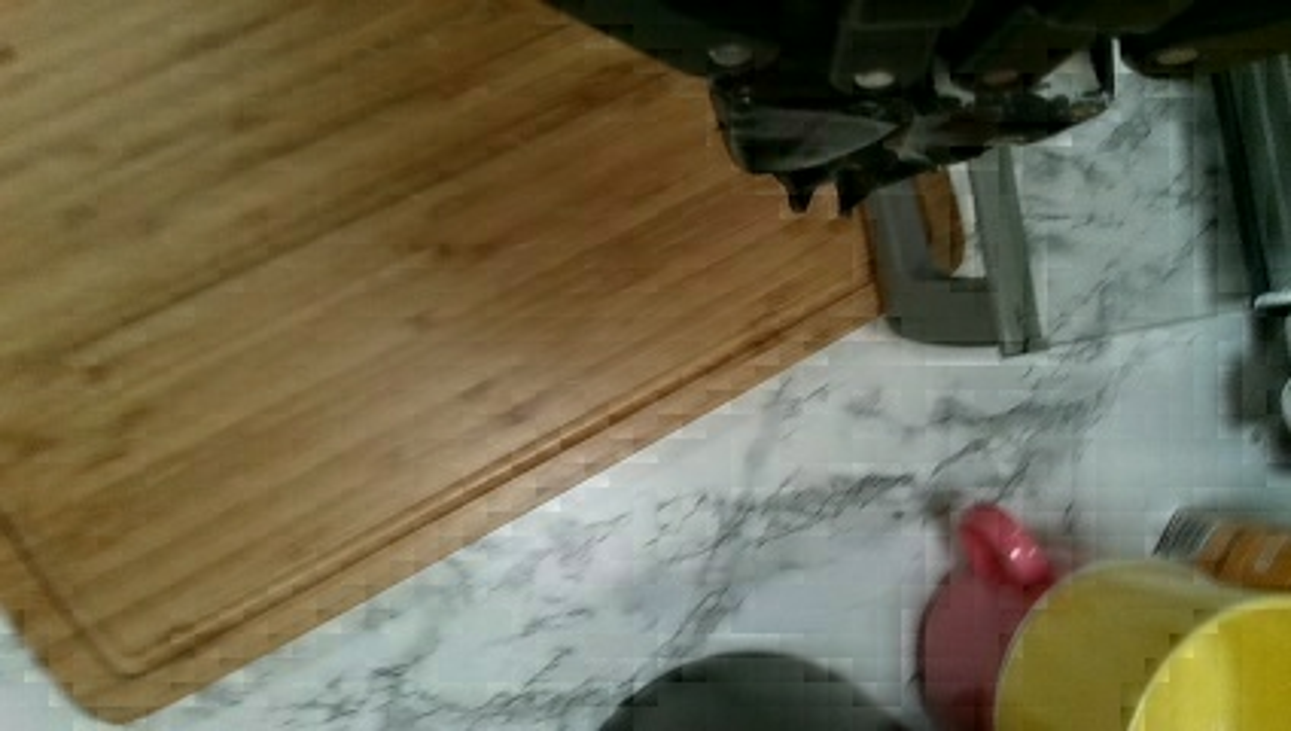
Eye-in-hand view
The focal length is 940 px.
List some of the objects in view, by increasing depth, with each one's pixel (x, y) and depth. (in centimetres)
1. yellow cup: [1143, 644], 27.3 cm
2. wooden cutting board: [302, 303], 36.8 cm
3. red mug: [966, 628], 37.7 cm
4. orange bottle: [1252, 555], 38.3 cm

